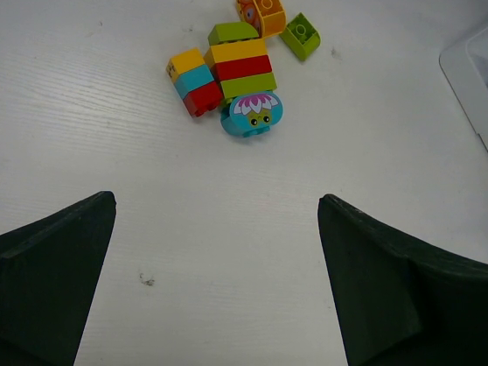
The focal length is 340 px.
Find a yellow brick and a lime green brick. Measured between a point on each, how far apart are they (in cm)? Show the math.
Yellow brick: pixel (190, 59), depth ≈ 34.2 cm
Lime green brick: pixel (239, 31), depth ≈ 36.2 cm
Difference in the image plane ≈ 6.2 cm
Depth difference = 36.2 - 34.2 = 2.0 cm
Straight-line distance = sqrt(difference in the image plane^2 + depth difference^2) = sqrt(6.2^2 + 2.0^2) = 6.5 cm
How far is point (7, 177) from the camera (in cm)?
30.5
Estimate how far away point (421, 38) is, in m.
0.50
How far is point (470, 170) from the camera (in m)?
0.50
